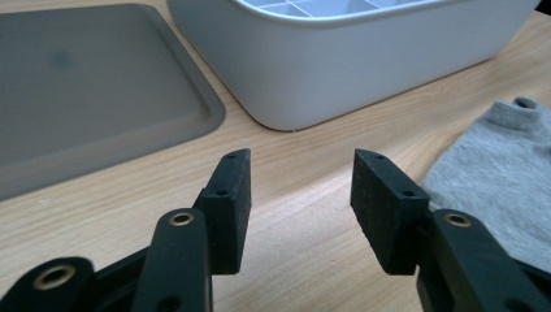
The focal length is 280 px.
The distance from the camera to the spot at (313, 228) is 0.146 m.
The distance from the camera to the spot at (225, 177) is 0.082 m.
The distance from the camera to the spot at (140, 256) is 0.066 m.
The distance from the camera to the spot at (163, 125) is 0.186 m.
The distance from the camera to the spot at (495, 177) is 0.166 m.
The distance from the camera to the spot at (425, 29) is 0.186 m.
